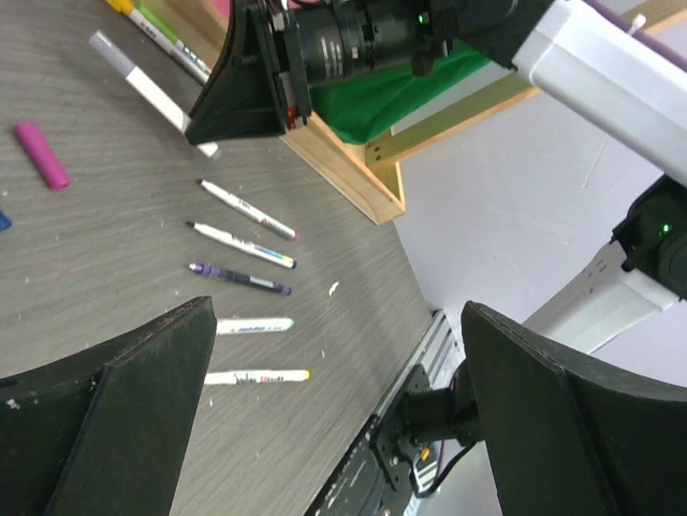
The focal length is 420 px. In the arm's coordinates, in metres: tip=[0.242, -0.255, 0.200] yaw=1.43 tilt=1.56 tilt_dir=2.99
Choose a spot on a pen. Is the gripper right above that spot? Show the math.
Pen: pixel (222, 237)
Where the gripper would land: (69, 407)
Offset right in the image ≈ 0.060 m
Offset up in the image ≈ 0.165 m
Image right, in the arm's axes = (cos(yaw), sin(yaw)) = (cos(1.43), sin(1.43)) = (0.140, 0.990)
Image up, in the arm's axes = (-sin(yaw), cos(yaw)) = (-0.990, 0.140)
Move = offset right * image right + offset up * image up = 0.060 * (0.140, 0.990) + 0.165 * (-0.990, 0.140) = (-0.155, 0.082) m
Target = tip + move = (0.242, -0.255) + (-0.155, 0.082) = (0.087, -0.173) m
Distance to move = sqrt((-0.155)^2 + 0.082^2) = 0.175 m
Lined up (within 0.02 m)? 0.175 >= 0.02, so no
